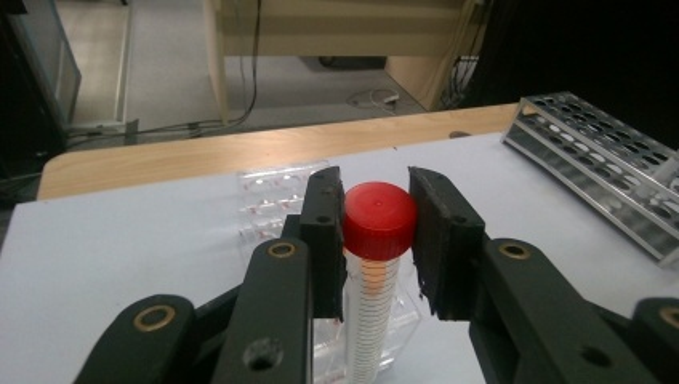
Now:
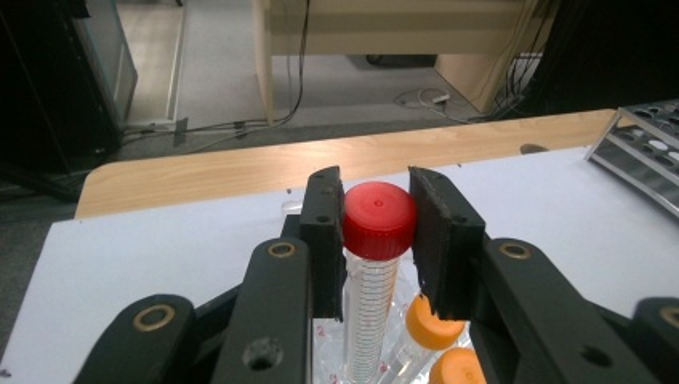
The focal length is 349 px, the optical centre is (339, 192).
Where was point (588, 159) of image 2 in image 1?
[502, 141]
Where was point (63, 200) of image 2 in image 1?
[0, 207]
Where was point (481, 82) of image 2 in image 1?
[427, 83]
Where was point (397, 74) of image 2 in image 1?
[350, 75]
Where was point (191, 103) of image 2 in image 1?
[141, 104]
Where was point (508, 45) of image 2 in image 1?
[450, 48]
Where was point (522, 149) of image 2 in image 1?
[451, 135]
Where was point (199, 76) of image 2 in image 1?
[148, 77]
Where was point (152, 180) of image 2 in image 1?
[113, 167]
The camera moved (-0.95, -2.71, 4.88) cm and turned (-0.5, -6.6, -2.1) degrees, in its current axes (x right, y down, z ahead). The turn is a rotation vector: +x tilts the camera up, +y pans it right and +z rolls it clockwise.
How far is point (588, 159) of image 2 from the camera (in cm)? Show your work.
Same point in image 1: (502, 141)
Lens distortion: small
With the camera's turn undone = (502, 141) rotated by (0.5, 6.6, 2.1) degrees = (556, 142)
Parallax in x = 556 - 588 = -32 px
Pixels from centre = 556 - 339 = 217 px
Depth = (focal length * move right - pixels from centre * move ahead) / parallax = (349 * (-0.95) - 217 * 4.88) / (-32) = (-331.55 - 1058.96) / (-32) = -1390.51 / (-32) = 43.5 cm
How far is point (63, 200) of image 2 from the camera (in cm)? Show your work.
Same point in image 1: (0, 207)
Lens distortion: small
With the camera's turn undone = (0, 207) rotated by (0.5, 6.6, 2.1) degrees = (70, 192)
Parallax in y = 192 - 200 = -8 px, too small to triangulate
Depth by eye: about 115.5 cm
